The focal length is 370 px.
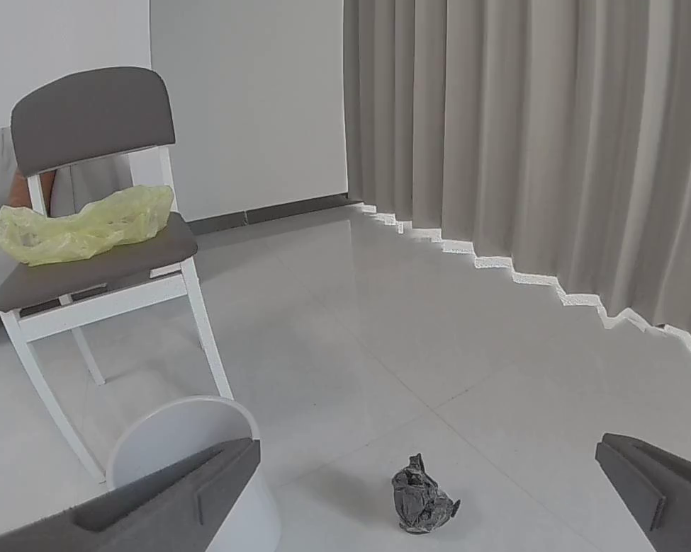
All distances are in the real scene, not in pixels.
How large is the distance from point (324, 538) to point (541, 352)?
2.419 ft

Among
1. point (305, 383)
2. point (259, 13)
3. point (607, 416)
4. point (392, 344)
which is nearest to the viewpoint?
point (607, 416)

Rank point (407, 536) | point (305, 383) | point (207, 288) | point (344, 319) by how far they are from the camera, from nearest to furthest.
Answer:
point (407, 536)
point (305, 383)
point (344, 319)
point (207, 288)

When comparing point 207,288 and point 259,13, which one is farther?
point 259,13

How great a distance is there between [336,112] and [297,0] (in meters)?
0.75

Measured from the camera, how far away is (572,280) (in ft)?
3.69

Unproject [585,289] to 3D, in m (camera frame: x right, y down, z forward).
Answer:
(0.837, 0.055, 1.115)

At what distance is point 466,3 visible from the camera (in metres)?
1.25

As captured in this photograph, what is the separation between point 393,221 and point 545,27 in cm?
137.6

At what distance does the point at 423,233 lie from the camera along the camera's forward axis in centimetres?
193.5

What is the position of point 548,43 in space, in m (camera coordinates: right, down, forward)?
(0.651, -0.788, 0.970)

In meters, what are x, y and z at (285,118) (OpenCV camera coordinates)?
(-0.390, -0.949, 2.158)

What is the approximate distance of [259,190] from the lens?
2.25m

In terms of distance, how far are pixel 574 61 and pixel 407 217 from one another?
119.5 cm

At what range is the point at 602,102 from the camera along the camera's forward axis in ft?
2.83

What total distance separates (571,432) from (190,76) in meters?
2.32

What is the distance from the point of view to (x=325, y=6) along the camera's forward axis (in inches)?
78.61

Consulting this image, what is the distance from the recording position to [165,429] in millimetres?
573

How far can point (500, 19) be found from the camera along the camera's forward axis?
1.10 m

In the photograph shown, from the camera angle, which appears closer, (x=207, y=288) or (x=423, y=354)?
(x=423, y=354)

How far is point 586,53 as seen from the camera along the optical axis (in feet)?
2.81

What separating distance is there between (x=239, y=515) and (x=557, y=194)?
4.270ft

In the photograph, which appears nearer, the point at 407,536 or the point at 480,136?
the point at 407,536
